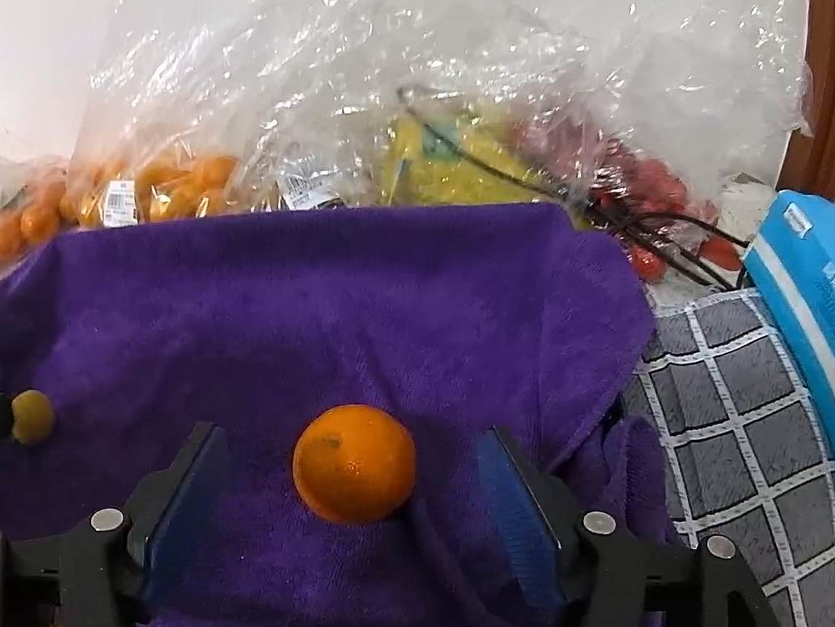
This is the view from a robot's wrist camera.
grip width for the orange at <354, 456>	4.1 centimetres.
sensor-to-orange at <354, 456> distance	13.7 centimetres.
